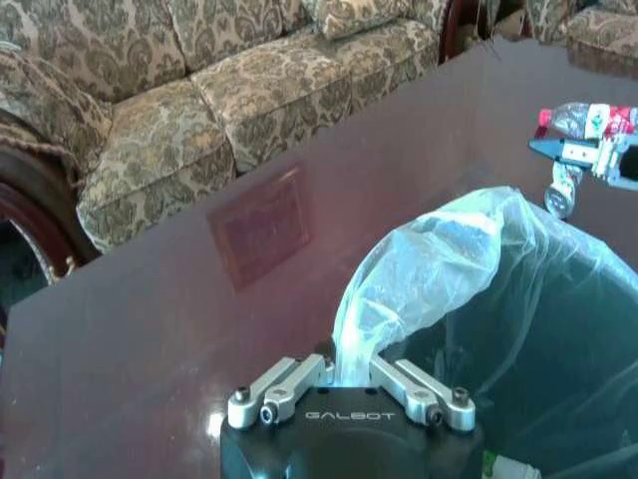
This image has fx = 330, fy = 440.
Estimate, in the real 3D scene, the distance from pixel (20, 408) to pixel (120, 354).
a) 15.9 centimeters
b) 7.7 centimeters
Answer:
a
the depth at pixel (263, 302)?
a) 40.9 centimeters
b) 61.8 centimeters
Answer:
b
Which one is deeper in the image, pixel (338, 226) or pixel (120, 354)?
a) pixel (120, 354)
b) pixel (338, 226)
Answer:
b
